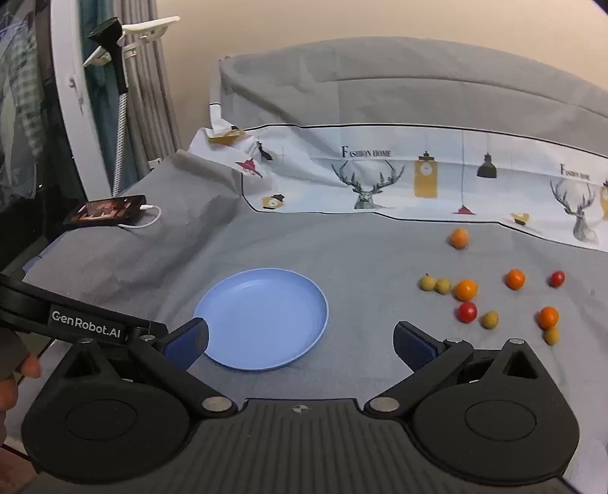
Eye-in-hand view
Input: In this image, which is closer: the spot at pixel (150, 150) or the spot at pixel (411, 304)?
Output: The spot at pixel (411, 304)
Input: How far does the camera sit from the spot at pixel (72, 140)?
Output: 80 centimeters
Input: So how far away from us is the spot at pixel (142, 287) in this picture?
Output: 41 centimeters
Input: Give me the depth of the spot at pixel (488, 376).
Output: 6 centimeters
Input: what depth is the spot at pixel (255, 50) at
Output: 77 centimeters
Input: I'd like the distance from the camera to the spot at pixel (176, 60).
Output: 86 centimeters
